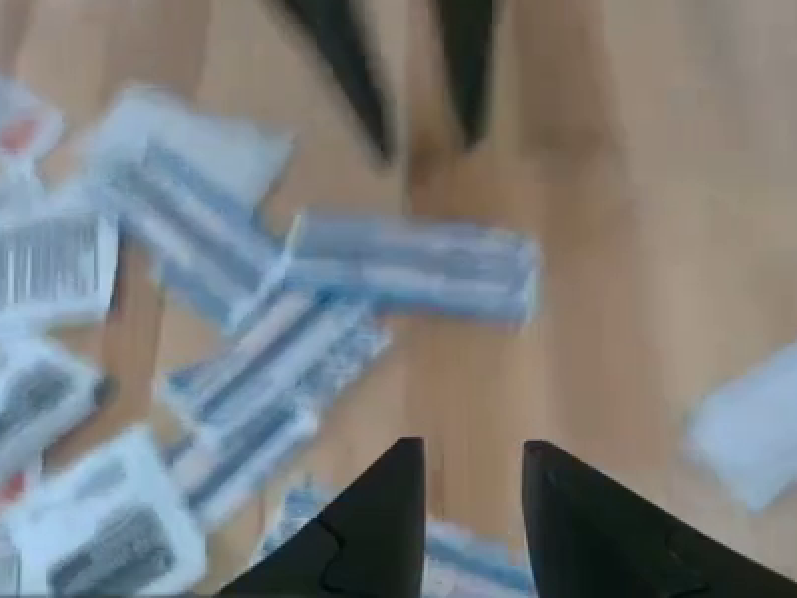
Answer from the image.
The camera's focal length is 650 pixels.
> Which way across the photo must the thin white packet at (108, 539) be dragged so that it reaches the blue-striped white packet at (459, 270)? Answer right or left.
Right
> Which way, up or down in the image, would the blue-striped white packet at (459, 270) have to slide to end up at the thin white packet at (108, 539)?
Down
